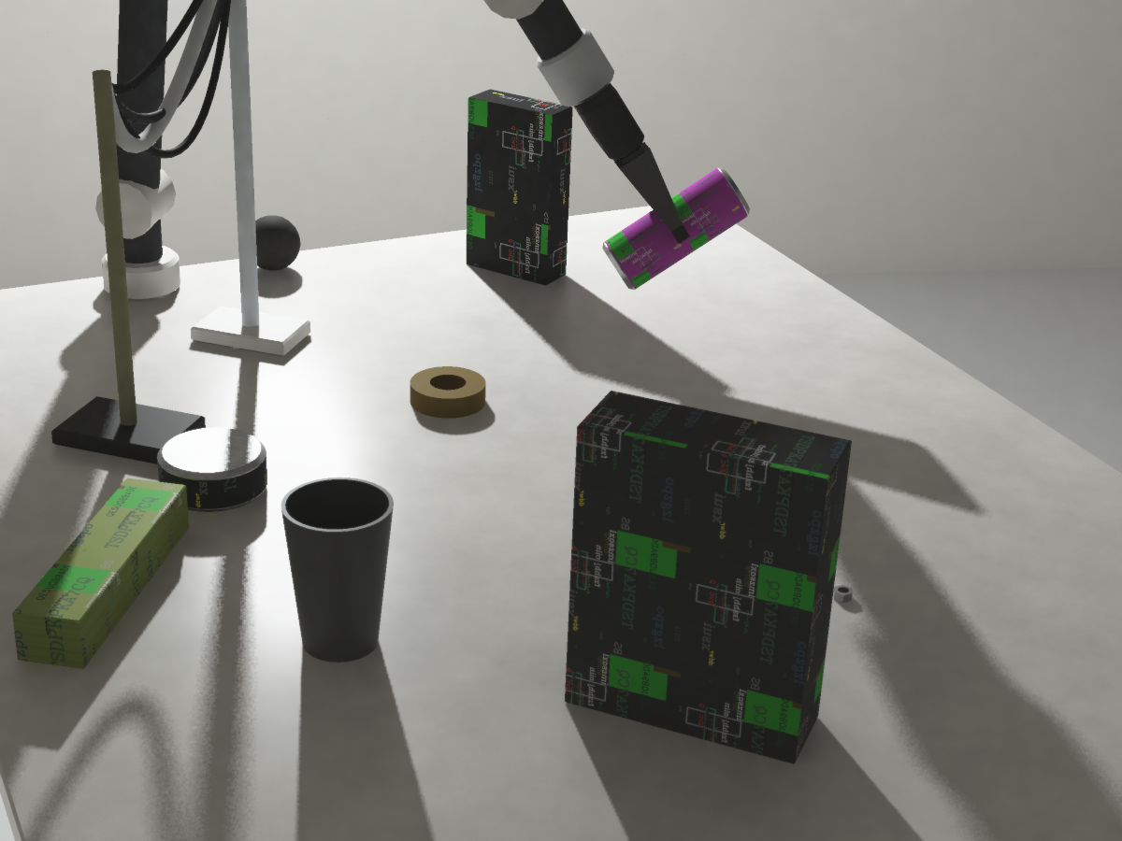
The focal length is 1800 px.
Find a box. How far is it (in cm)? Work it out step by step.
Location: (703, 572)
Endpoints: (678, 731), (717, 412)
Size in the image = sqrt((717 - 678)^2 + (731 - 412)^2) = 321 px
Physical size: about 21.3 cm
Distance from the camera = focal length * physical size / size in the image = 1800 * 21.3 / 321 = 119.4 cm
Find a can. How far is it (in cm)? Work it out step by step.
Location: (215, 467)
Endpoints: (158, 470), (266, 470)
Size in the image = 266 - 158 = 108 px
Physical size: about 8.3 cm
Distance from the camera = focal length * physical size / size in the image = 1800 * 8.3 / 108 = 138.3 cm
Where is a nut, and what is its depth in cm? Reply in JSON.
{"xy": [842, 593], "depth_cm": 131.8}
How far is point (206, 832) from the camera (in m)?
1.065
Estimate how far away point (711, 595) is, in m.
1.116
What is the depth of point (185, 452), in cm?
141.8
